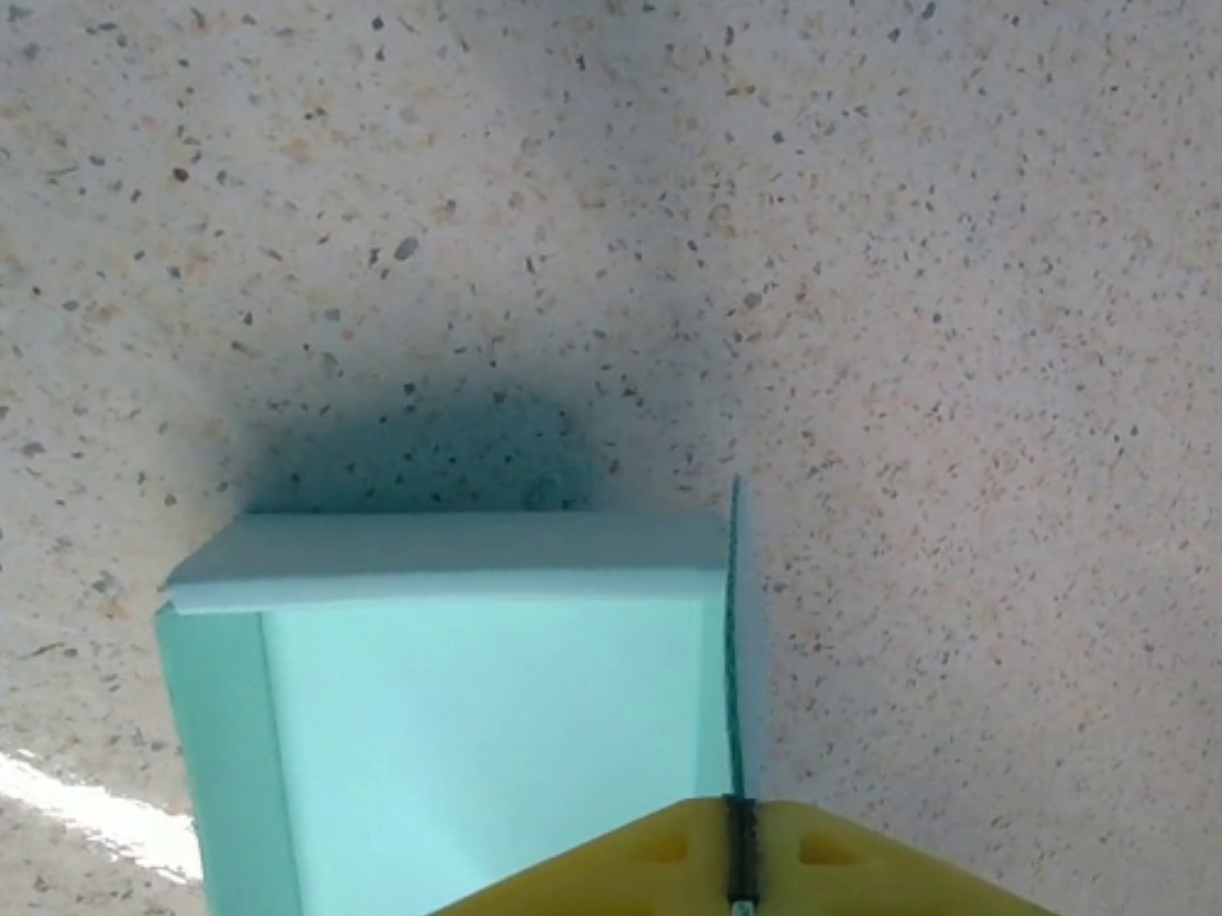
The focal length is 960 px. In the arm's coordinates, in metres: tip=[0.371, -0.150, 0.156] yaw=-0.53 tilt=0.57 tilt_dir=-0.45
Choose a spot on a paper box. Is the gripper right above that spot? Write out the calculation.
Paper box: at (478, 716)
Going straight down, the gripper lands at: (385, 428)
Error right in the image: about 0.006 m
Error up in the image: about -0.068 m
Image right, in the arm's axes = (cos(yaw), sin(yaw)) = (cos(-0.53), sin(-0.53)) = (0.863, -0.506)
Image up, in the arm's axes = (-sin(yaw), cos(yaw)) = (0.506, 0.863)
Move = error right * image right + error up * image up = 0.006 * (0.863, -0.506) + (-0.068) * (0.506, 0.863) = (-0.029, -0.062) m
Goal = tip + move = (0.371, -0.150) + (-0.029, -0.062) = (0.342, -0.212) m
Distance to move = sqrt((-0.029)^2 + (-0.062)^2) = 0.068 m
Lined up (within 0.02 m)? 0.068 >= 0.02, so no
